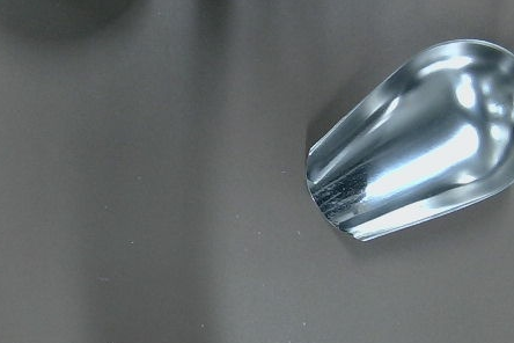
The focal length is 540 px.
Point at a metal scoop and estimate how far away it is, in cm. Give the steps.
Pixel: (427, 138)
Opposite edges: (449, 42), (507, 187)
Apparent size = √((507 − 449)² + (187 − 42)²) = 156 px
Actual size ≈ 9.6 cm
Distance = focal length × actual size / apparent size = 540 × 9.6 / 156 = 33.2 cm
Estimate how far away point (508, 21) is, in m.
0.36
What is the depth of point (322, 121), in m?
0.36
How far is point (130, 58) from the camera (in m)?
0.36
